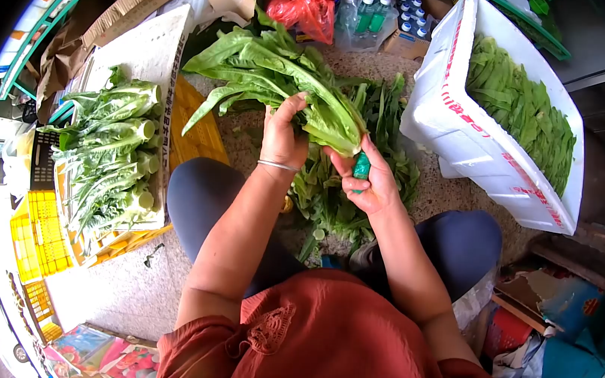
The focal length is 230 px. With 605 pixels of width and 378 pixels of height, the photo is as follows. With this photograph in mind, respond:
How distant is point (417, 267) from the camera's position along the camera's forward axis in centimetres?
29.7

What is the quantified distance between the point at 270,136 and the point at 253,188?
0.224ft

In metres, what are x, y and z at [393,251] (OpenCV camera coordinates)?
(0.136, 0.091, 0.318)

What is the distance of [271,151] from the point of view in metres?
0.291

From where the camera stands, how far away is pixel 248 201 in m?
0.287

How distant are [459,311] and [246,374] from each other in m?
0.825

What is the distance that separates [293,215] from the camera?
2.355 ft

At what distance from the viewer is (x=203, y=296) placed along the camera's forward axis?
243 millimetres

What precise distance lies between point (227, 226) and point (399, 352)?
24.6 centimetres

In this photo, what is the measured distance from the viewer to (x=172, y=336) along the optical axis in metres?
0.182

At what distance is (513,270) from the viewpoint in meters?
0.642

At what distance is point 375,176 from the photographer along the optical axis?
0.331 m

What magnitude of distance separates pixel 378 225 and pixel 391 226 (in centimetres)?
2.2

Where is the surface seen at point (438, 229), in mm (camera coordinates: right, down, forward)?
(245, 69, 362)

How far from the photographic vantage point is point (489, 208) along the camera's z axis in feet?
2.401

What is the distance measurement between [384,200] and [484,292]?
75.6cm

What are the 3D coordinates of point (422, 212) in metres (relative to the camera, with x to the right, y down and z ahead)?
(0.423, 0.074, 0.736)

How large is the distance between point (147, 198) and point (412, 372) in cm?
44.8
